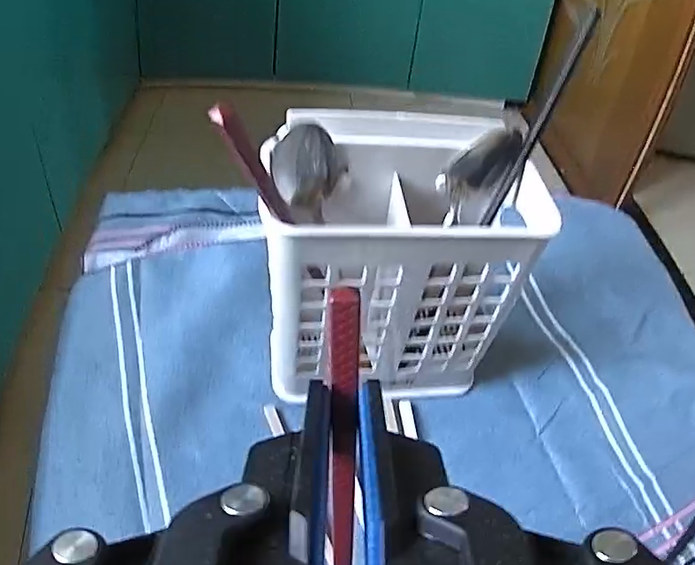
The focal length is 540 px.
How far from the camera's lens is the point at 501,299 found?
285 mm

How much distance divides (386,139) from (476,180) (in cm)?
5.6

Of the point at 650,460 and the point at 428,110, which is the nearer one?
the point at 650,460

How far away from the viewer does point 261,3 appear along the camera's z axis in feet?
4.57

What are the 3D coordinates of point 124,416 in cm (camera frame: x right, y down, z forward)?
(-14.2, 8.7, 31.9)

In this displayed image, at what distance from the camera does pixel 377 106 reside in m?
1.60

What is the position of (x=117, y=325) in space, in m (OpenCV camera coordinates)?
(-0.165, 0.032, 0.365)

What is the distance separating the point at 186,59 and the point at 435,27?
0.76 metres

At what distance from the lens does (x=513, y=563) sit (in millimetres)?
62

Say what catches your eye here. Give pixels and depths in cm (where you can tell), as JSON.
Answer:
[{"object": "black chopstick", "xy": [543, 118]}, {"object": "blue striped towel", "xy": [589, 404], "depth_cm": 36.8}, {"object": "white caddy", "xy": [412, 307], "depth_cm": 28.2}, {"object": "red chopstick", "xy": [245, 157]}]

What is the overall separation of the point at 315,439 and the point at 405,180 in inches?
8.89

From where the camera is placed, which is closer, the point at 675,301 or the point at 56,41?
the point at 675,301

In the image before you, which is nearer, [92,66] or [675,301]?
[675,301]

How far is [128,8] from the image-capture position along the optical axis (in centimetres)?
126.6

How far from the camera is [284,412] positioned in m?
0.34

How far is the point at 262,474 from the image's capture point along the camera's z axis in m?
0.09

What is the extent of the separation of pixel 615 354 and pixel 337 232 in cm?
28.7

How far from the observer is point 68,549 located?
62 millimetres
